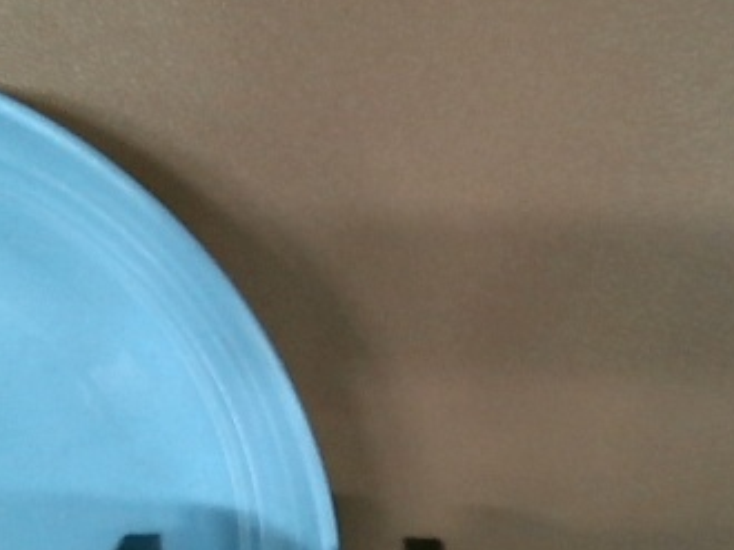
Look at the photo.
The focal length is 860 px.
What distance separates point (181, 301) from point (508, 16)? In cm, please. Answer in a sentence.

The 3D distance between point (181, 301) and point (508, 16) comes to 8.3cm.

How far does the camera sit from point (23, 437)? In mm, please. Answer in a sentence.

Point (23, 437) appears at a camera distance of 169mm.

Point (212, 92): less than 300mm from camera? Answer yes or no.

Yes.

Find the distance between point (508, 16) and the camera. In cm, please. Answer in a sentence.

From where the picture was taken, point (508, 16) is about 16.7cm away.

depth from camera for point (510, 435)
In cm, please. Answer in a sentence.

The estimated depth of point (510, 435) from the camera is 17.7cm.

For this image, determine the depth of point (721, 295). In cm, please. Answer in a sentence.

Point (721, 295) sits 17.4cm from the camera.

